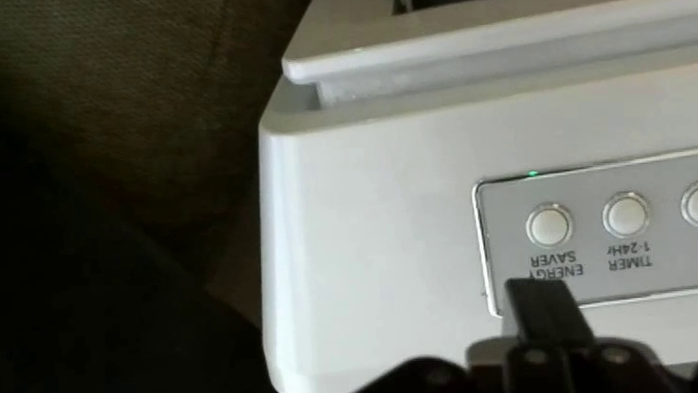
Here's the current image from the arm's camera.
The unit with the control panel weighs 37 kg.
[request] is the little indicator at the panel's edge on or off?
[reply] It's on, glowing green.
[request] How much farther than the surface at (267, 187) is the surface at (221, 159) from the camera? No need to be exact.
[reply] around 18 centimeters
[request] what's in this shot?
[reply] A white appliance with a grey control panel of round white buttons, its labels upside down, with a dark gripper at the bottom edge and dark brown fabric to the left.
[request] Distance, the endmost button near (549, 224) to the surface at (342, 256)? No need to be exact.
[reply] around 7 centimeters
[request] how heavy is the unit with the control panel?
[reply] It weighs 37 kg.
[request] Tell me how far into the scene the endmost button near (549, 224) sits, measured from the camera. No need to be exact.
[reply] around 23 centimeters
